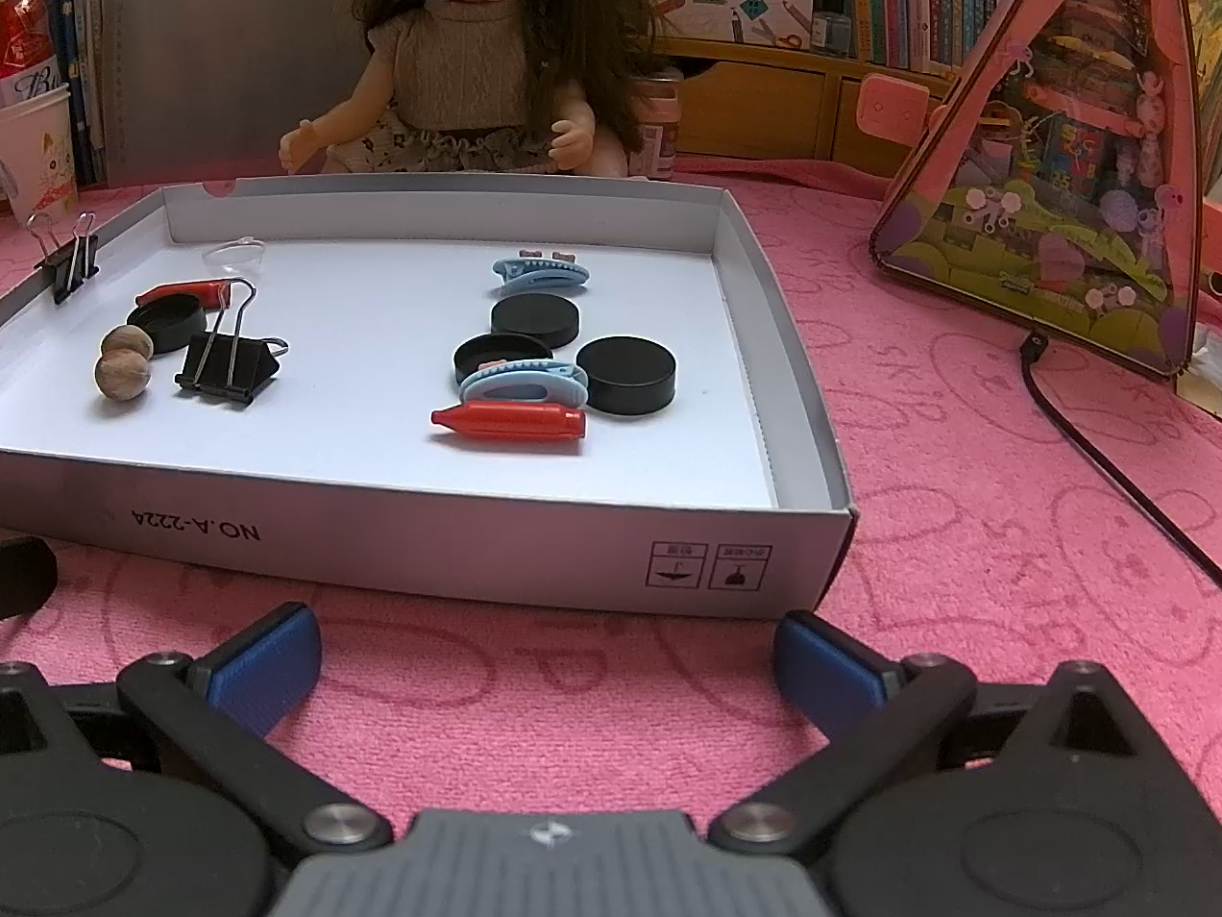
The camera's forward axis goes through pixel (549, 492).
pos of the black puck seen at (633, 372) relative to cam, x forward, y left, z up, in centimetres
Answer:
(22.7, -2.6, 2.3)
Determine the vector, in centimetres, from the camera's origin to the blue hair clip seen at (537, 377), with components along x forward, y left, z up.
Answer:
(21.6, 0.4, 2.1)
